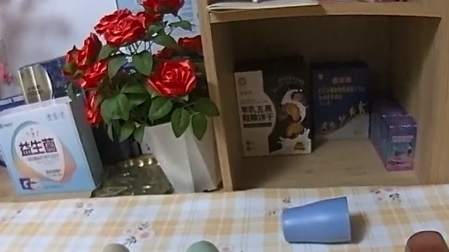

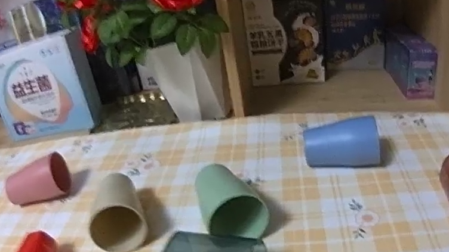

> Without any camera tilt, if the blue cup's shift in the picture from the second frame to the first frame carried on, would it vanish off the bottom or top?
bottom
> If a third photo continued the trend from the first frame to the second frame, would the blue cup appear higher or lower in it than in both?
higher
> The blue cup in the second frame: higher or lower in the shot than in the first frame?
higher
